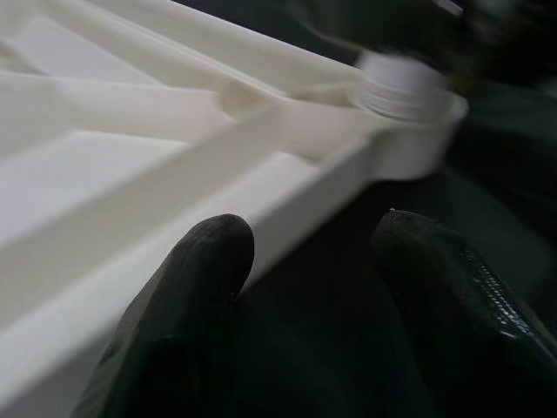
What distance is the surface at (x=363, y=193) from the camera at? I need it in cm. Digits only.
16.6
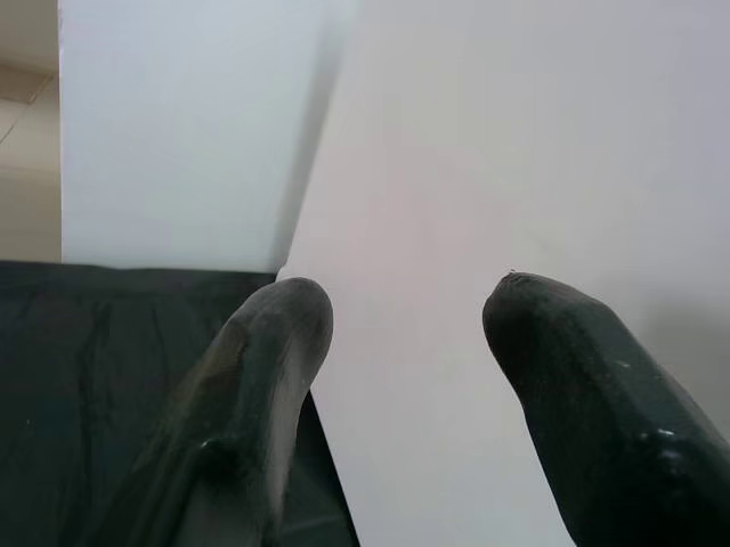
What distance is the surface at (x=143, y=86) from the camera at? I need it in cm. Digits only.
40.2
